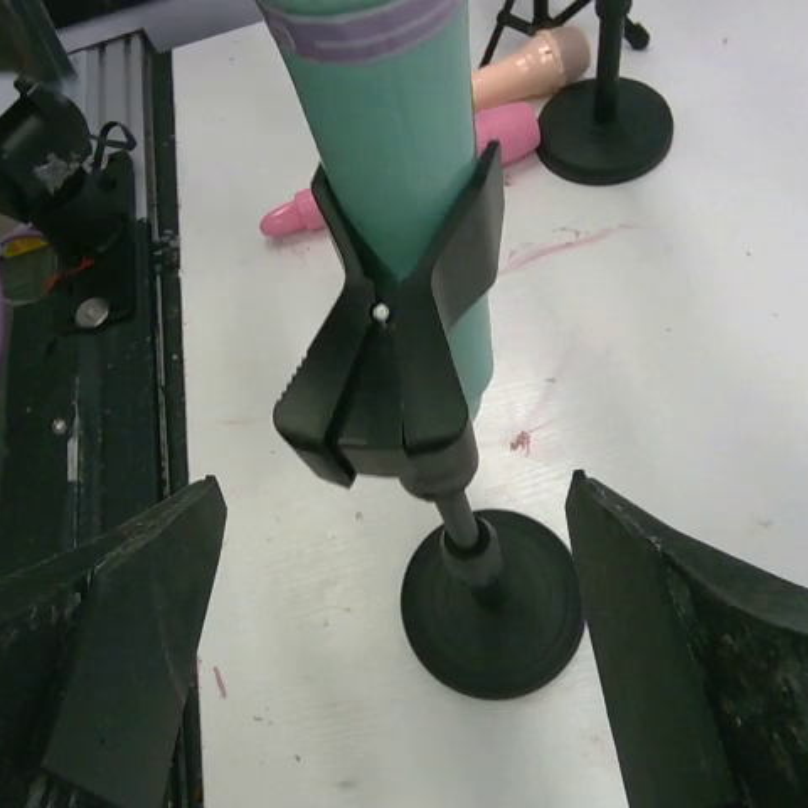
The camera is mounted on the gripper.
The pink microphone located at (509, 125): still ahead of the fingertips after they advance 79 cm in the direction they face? No
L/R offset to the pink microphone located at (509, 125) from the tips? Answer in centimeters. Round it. Right: 8 cm
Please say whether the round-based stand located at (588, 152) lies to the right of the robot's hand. Yes
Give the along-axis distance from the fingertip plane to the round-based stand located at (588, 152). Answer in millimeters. 404 mm
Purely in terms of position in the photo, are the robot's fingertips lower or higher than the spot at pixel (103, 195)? Lower
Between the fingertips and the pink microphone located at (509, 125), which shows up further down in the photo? The fingertips
